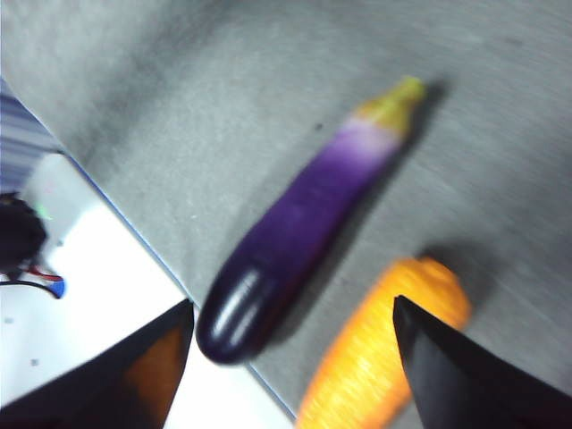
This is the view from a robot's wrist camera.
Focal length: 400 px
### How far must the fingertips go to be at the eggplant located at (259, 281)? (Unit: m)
0.106 m in a straight line.

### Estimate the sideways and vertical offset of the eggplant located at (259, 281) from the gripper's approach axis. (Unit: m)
It's 0.020 m left and 0.046 m down.

